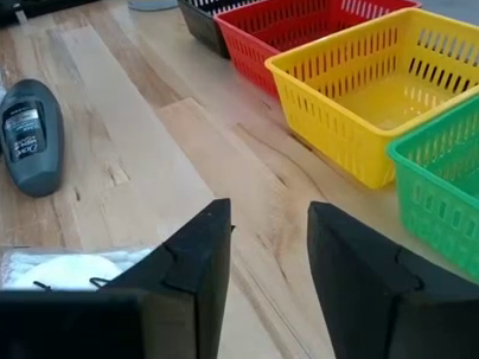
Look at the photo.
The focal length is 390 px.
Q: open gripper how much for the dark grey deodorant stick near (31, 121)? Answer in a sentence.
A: The dark grey deodorant stick near (31, 121) is roughly 0.047 metres across.
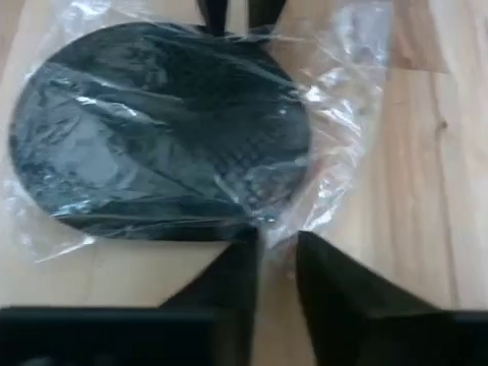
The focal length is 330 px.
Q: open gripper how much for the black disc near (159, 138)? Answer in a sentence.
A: The black disc near (159, 138) is roughly 0.102 metres across.
